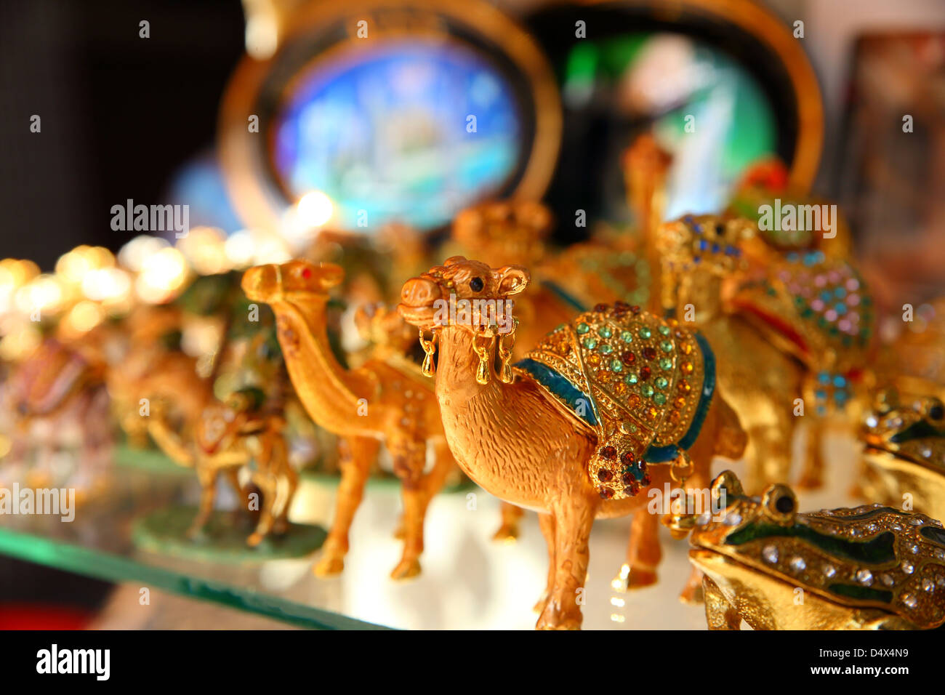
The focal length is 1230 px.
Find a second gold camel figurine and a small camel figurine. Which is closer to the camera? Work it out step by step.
Second gold camel figurine: pixel (356, 408), depth ≈ 25.9 cm
Small camel figurine: pixel (570, 415), depth ≈ 22.8 cm
Comparison: 22.8 < 25.9
Closer to the camera: small camel figurine
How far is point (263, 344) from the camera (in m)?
0.285
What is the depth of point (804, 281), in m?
0.289
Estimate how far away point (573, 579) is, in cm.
23.1
